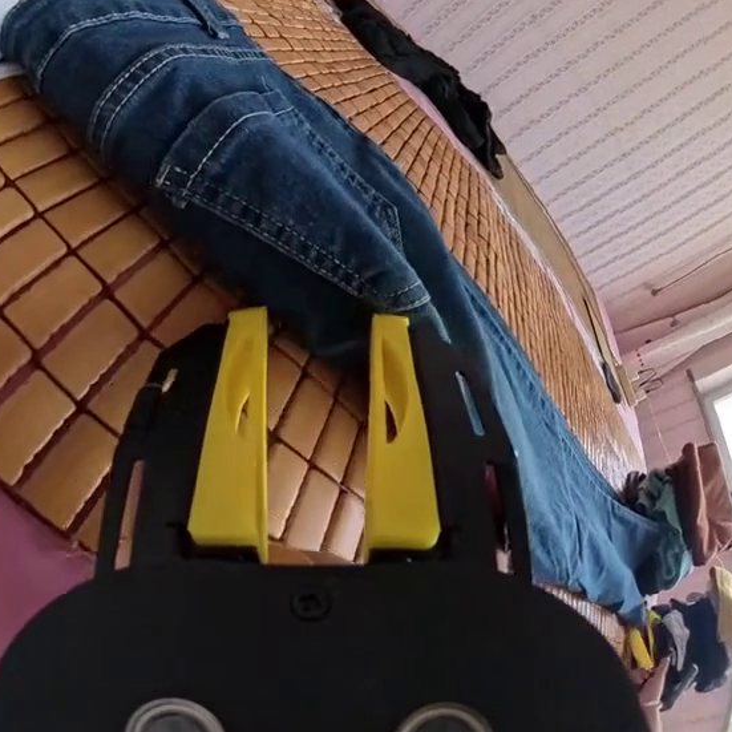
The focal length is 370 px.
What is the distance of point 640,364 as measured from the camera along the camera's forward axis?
81.37 inches

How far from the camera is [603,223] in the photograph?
2.025 m

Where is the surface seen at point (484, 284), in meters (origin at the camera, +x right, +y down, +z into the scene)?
(0.197, -0.129, 0.594)

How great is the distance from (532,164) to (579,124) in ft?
1.241

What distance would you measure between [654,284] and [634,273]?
0.674 feet

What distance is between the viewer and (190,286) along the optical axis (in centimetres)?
18.2

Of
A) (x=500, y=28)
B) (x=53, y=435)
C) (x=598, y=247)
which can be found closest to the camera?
(x=53, y=435)

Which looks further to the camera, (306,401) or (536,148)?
(536,148)

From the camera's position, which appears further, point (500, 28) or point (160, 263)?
point (500, 28)

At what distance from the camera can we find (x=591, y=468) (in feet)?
2.383

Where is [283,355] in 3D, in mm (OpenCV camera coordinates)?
(-48, -6, 217)

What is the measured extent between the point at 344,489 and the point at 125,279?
16.9 cm

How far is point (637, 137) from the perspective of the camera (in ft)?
5.114

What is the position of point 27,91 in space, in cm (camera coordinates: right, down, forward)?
(-20.2, -15.8, 12.1)

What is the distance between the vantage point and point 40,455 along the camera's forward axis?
10.9 centimetres

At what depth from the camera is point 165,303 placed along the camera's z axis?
0.555 feet

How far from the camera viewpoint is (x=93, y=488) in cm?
12.2

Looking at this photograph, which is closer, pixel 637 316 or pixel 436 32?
pixel 436 32

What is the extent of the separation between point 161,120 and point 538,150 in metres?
2.318

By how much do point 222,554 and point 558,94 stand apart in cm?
236.0

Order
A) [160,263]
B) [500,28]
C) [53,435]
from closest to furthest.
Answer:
[53,435] < [160,263] < [500,28]

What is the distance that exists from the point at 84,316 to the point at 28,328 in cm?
2.7

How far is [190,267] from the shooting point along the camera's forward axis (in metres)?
0.185
